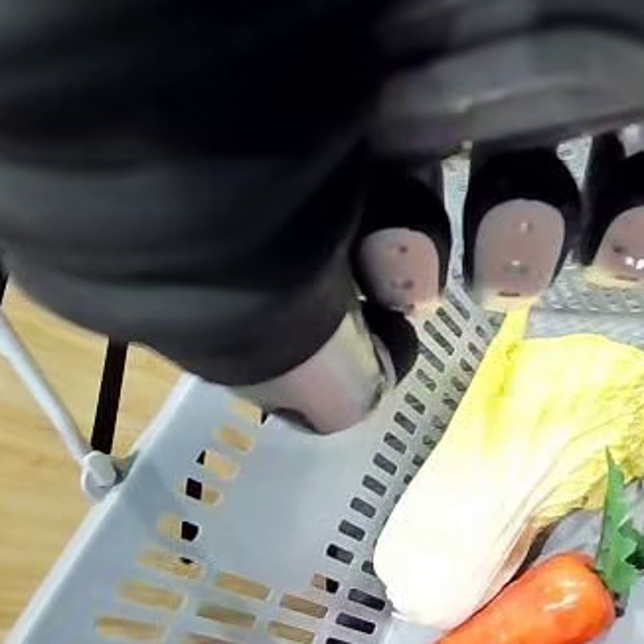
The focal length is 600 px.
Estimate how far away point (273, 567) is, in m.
0.287
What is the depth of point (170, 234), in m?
0.062
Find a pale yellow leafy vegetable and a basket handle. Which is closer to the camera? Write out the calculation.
Pale yellow leafy vegetable: pixel (516, 461), depth ≈ 30.2 cm
Basket handle: pixel (99, 471), depth ≈ 23.7 cm
Compare the depths: 23.7 < 30.2
Answer: basket handle
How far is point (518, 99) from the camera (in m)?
0.062
